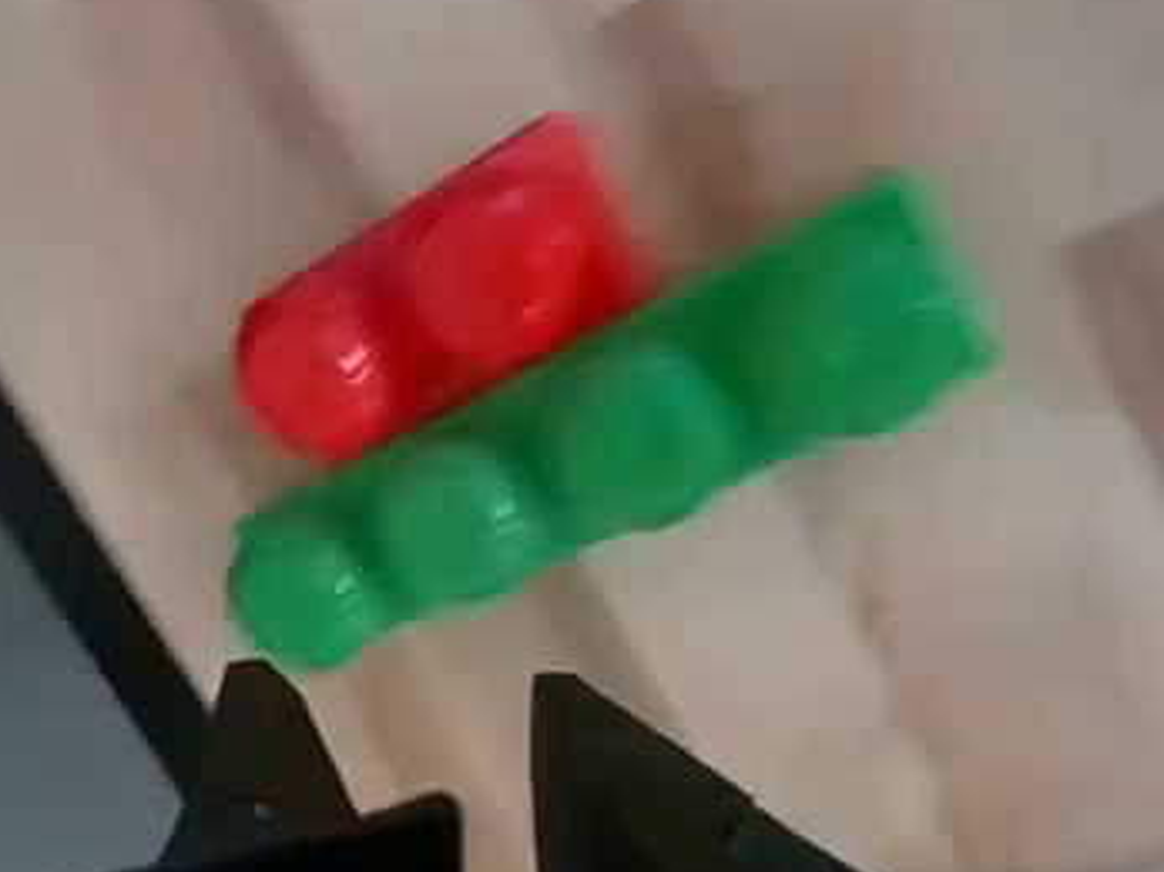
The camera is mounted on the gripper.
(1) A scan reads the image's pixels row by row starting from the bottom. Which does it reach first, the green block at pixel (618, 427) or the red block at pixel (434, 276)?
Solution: The green block.
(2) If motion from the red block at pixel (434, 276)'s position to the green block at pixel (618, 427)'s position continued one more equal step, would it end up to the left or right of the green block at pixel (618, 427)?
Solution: Right.
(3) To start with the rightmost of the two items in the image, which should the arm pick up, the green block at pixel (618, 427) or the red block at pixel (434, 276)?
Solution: The green block.
